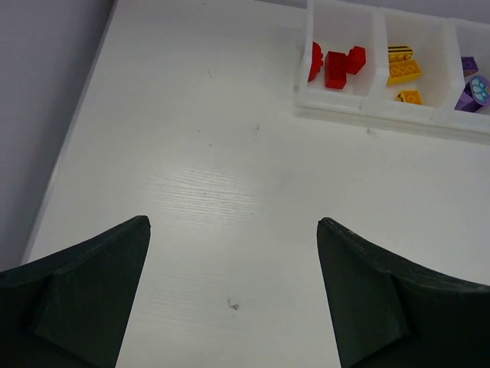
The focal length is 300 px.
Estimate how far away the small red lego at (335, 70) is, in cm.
51.4
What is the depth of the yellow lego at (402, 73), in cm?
54.5
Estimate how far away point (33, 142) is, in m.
0.446
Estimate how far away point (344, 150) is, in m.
0.487
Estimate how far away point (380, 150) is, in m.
0.492
